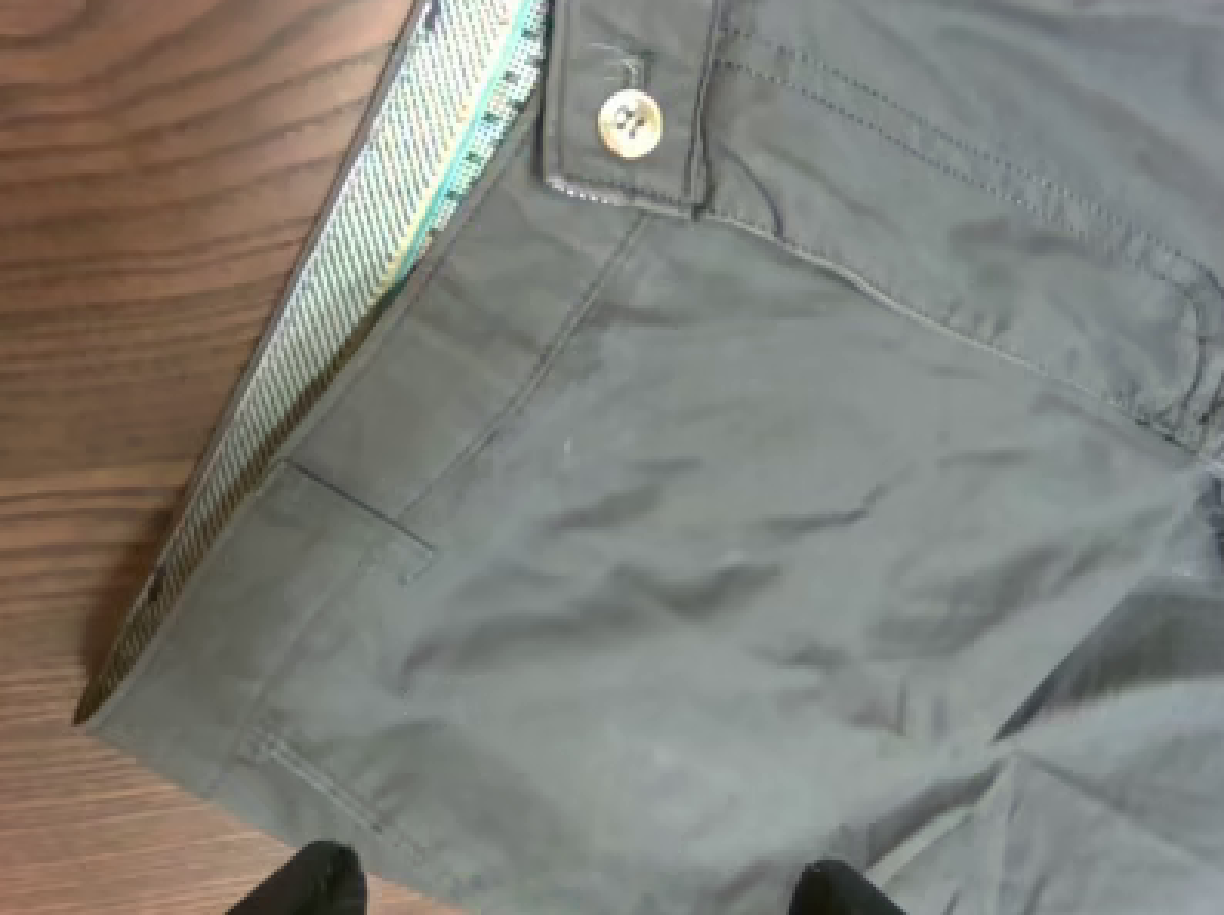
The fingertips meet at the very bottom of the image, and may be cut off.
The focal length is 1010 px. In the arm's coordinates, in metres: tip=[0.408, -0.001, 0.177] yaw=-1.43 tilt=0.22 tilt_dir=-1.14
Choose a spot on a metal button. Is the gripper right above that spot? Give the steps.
Metal button: pixel (630, 112)
Where the gripper would land: (433, 408)
Offset right in the image ~ 0.048 m
Offset up in the image ~ 0.071 m
Image right, in the arm's axes = (cos(yaw), sin(yaw)) = (cos(-1.43), sin(-1.43)) = (0.140, -0.990)
Image up, in the arm's axes = (-sin(yaw), cos(yaw)) = (0.990, 0.140)
Move = offset right * image right + offset up * image up = 0.048 * (0.140, -0.990) + 0.071 * (0.990, 0.140) = (0.077, -0.038) m
Goal = tip + move = (0.408, -0.001) + (0.077, -0.038) = (0.485, -0.039) m
Length of the move = sqrt(0.077**2 + (-0.038)**2) = 0.086 m
Lined up (within 0.02 m)? 0.086 >= 0.02, so no
